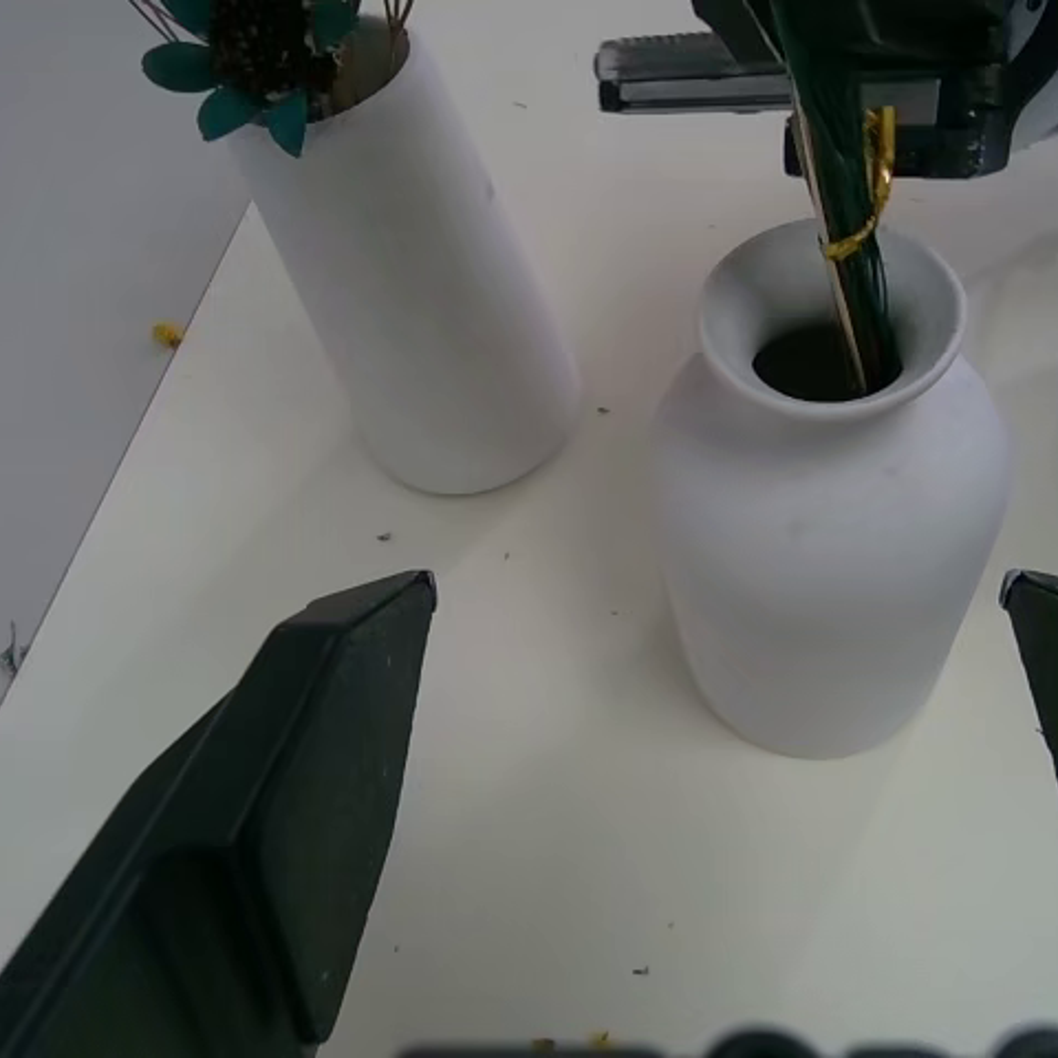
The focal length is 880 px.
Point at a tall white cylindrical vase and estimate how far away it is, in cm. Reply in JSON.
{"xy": [391, 225], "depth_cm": 22.0}
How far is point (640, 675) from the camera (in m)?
0.27
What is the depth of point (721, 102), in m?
0.18
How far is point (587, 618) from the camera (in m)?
0.28
